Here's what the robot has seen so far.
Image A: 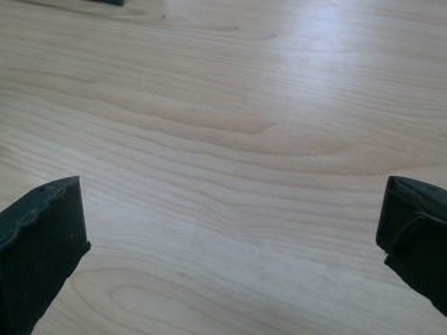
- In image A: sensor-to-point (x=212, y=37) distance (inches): 10
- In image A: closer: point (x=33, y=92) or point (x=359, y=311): point (x=359, y=311)
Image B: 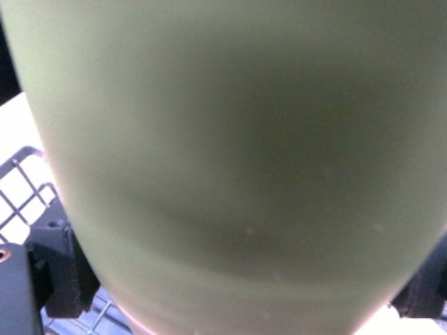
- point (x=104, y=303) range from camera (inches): 8
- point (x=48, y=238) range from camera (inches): 3
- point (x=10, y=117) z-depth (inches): 15
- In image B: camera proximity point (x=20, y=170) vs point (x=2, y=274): point (x=2, y=274)
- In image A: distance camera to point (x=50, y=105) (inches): 8
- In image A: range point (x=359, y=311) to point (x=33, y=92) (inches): 10
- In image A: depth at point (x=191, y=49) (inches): 10
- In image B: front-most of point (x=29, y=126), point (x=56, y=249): point (x=56, y=249)
